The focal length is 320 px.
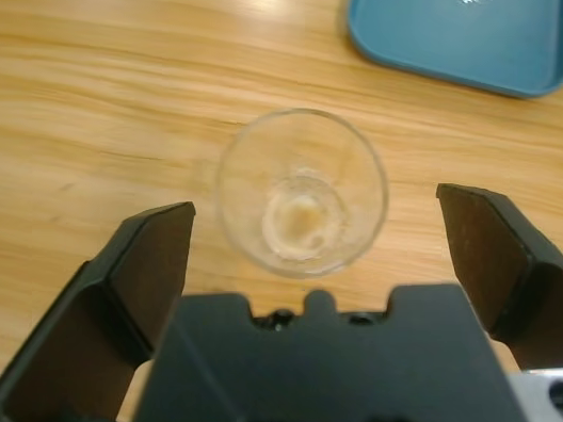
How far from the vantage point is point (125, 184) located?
0.22 m

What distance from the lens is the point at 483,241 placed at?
87mm

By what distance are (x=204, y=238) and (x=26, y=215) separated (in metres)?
0.12

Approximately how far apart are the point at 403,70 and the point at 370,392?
0.796ft

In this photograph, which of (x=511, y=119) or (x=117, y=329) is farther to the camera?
(x=511, y=119)

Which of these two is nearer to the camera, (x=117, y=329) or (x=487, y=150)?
(x=117, y=329)

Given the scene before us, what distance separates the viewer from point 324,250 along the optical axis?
20.7 cm

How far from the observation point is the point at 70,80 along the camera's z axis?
240 millimetres

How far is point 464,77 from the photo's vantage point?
21.8 cm

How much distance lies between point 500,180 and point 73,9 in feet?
1.10

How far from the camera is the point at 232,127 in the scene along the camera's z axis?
0.748 feet

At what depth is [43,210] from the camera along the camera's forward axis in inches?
8.74

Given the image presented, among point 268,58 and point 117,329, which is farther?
point 268,58

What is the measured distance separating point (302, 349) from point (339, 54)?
23.5 centimetres

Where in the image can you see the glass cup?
[303, 191]

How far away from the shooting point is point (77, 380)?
69 mm

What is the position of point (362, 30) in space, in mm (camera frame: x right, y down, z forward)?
(60, -134, 236)

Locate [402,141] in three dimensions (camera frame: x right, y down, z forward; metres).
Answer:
(0.086, -0.050, 0.221)
